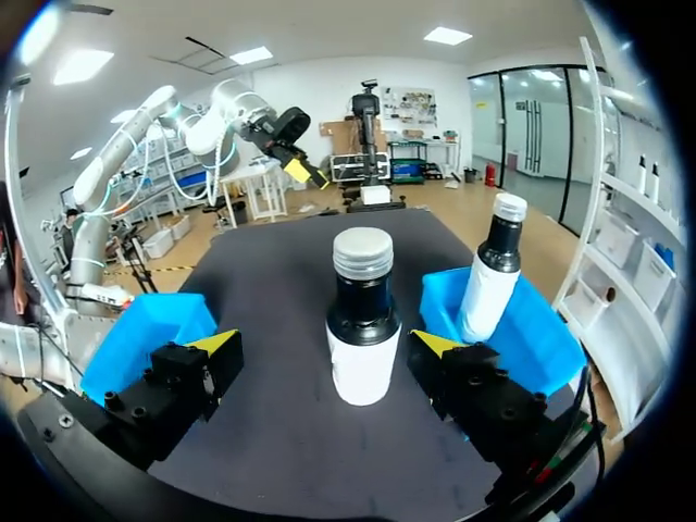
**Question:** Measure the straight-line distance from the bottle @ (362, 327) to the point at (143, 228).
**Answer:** 4.91 m.

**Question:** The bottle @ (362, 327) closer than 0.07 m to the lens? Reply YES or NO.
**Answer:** NO.

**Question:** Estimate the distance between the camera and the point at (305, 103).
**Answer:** 3.50 m.

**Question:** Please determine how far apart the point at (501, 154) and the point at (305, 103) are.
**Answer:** 3.70 m.

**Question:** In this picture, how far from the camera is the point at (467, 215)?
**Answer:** 2.45 m.

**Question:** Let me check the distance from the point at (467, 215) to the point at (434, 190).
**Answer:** 1.02 m.

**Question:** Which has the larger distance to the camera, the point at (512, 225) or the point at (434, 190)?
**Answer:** The point at (434, 190).

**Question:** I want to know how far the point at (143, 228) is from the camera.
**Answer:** 3.29 m.

